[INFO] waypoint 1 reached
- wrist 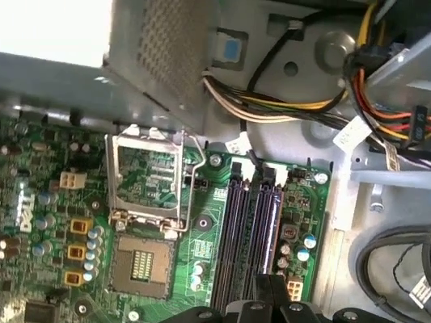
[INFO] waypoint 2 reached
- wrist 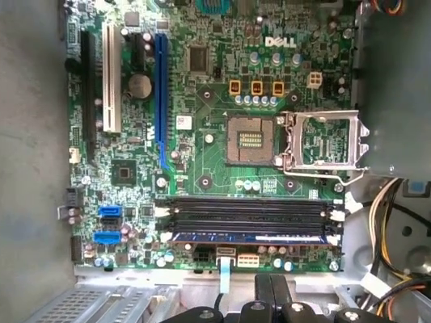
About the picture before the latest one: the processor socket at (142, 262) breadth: 4.0 centimetres.
